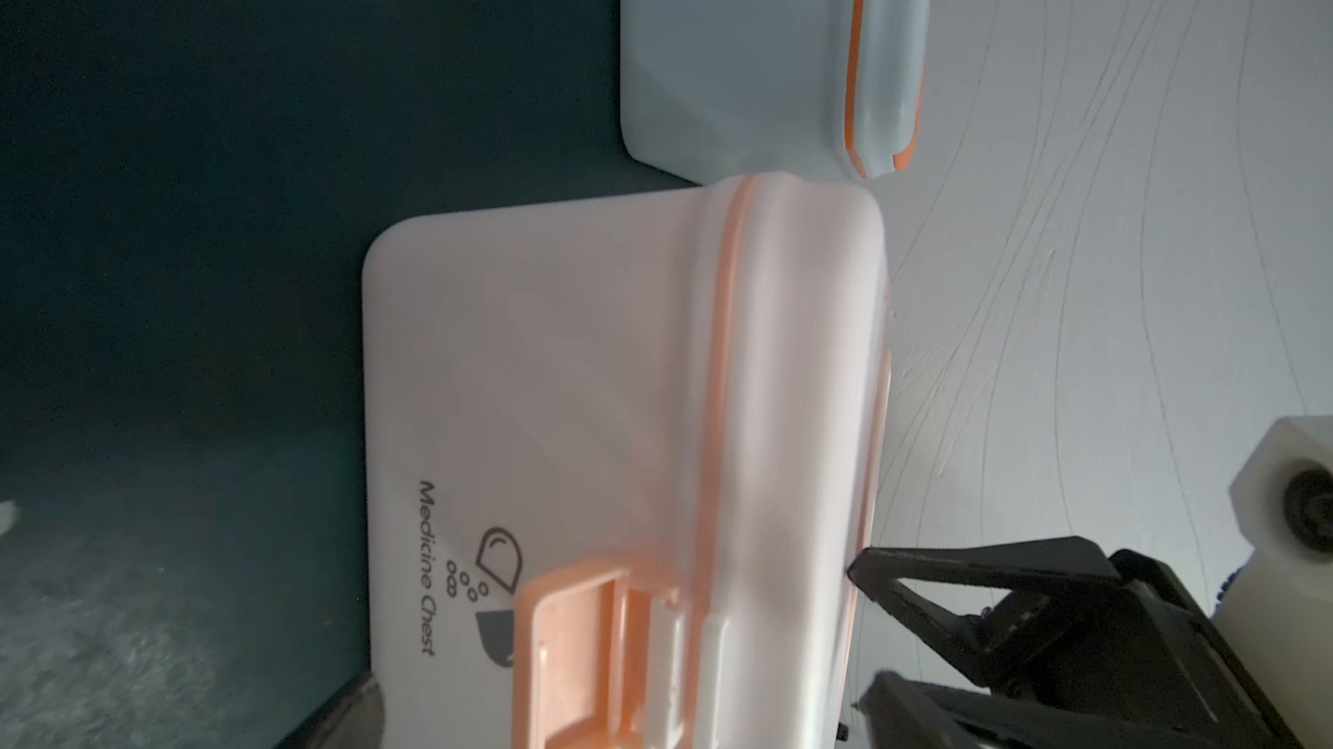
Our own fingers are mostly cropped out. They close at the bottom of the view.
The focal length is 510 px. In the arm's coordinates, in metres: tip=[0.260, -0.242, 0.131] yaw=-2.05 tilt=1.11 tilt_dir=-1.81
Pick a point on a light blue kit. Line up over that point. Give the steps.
Light blue kit: pixel (754, 80)
Where the gripper would land: (560, 681)
Error right in the image ≈ 0.209 m
Error up in the image ≈ 0.160 m
Image right, in the arm's axes = (cos(yaw), sin(yaw)) = (cos(-2.05), sin(-2.05)) = (-0.461, -0.887)
Image up, in the arm's axes = (-sin(yaw), cos(yaw)) = (0.887, -0.461)
Move = error right × image right + error up × image up = 0.209 × (-0.461, -0.887) + 0.160 × (0.887, -0.461) = (0.046, -0.259) m
New position = tip + move = (0.260, -0.242) + (0.046, -0.259) = (0.306, -0.501) m
Distance to move = √(0.046² + (-0.259)²) = 0.263 m
Lined up to begin with (within 0.02 m)? 0.263 ≥ 0.02, so no
